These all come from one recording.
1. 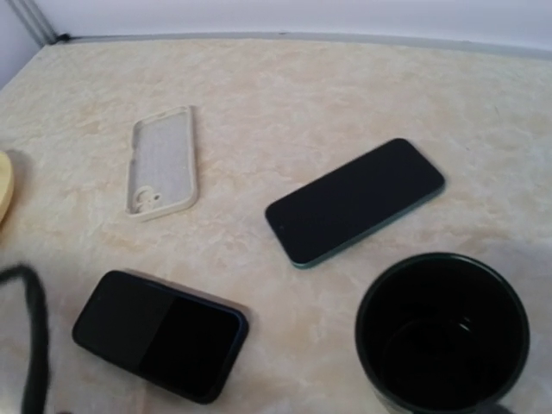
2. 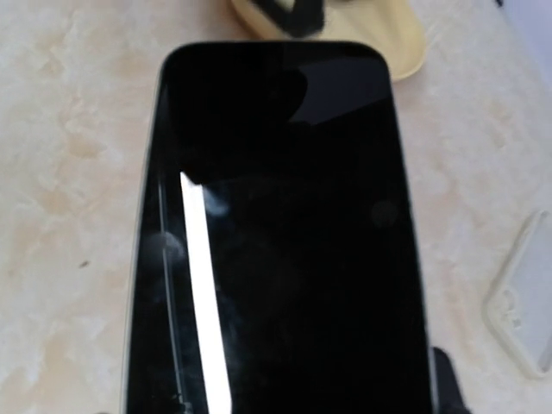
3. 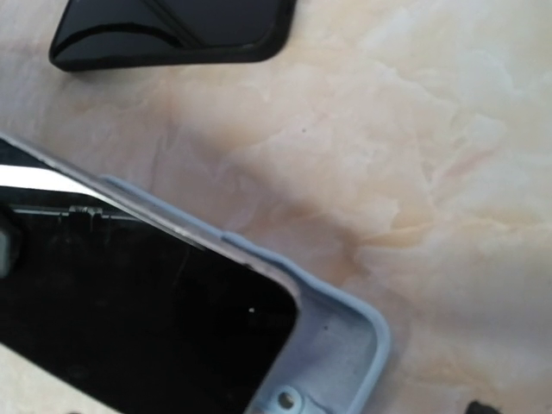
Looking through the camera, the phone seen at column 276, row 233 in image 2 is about 11 cm away.
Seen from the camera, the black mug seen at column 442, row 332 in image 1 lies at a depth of 28 cm.
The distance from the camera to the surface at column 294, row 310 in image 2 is 10 cm.
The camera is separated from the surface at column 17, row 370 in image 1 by 36 cm.
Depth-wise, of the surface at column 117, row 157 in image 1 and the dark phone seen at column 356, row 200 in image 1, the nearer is the dark phone seen at column 356, row 200 in image 1.
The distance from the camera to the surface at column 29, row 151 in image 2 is 22 cm.
